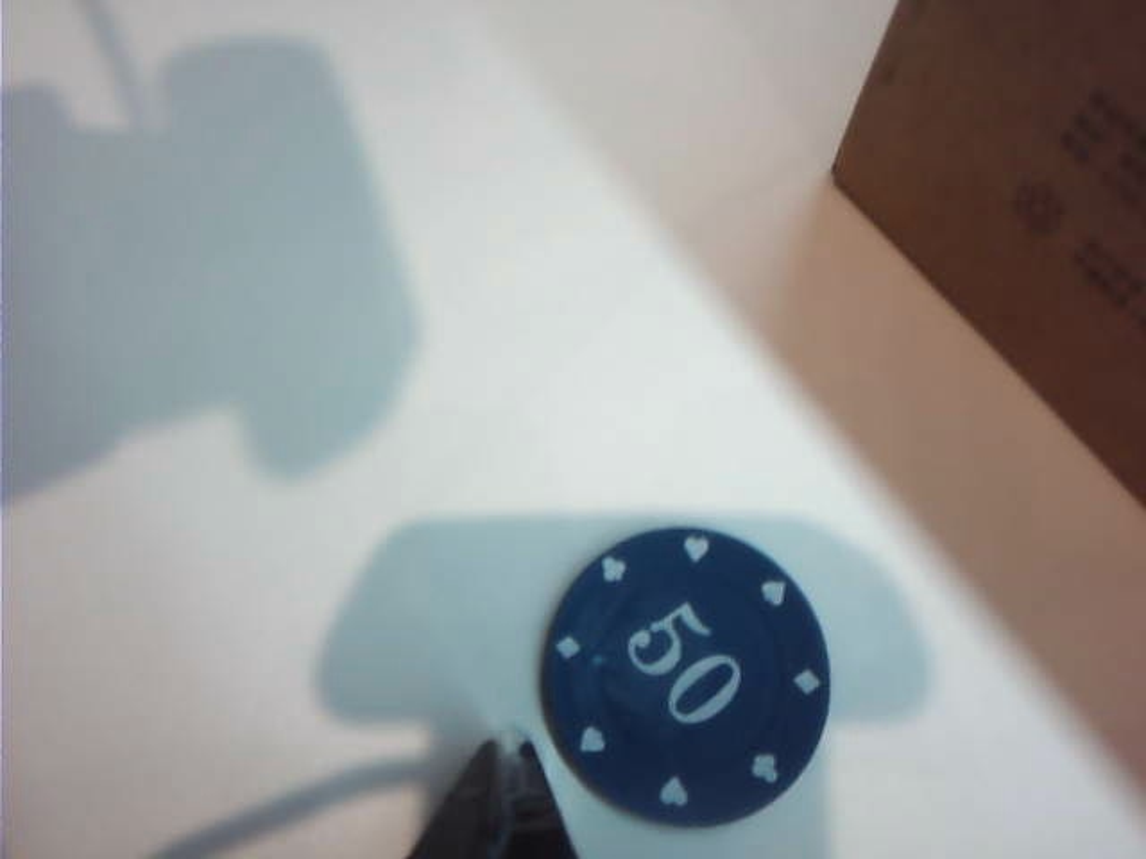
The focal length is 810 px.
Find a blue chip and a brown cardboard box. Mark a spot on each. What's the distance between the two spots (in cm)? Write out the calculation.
Blue chip: at (686, 657), depth ≈ 11.2 cm
Brown cardboard box: at (992, 151), depth ≈ 10.6 cm
Offset across the image ≈ 7.8 cm
Depth offset = 11.2 - 10.6 = 0.6 cm
Total distance = sqrt(offset across the image^2 + depth offset^2) = sqrt(7.8^2 + 0.6^2) = 7.8 cm
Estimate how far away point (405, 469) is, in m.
0.12
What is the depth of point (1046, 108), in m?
0.10
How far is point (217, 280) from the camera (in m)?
0.14
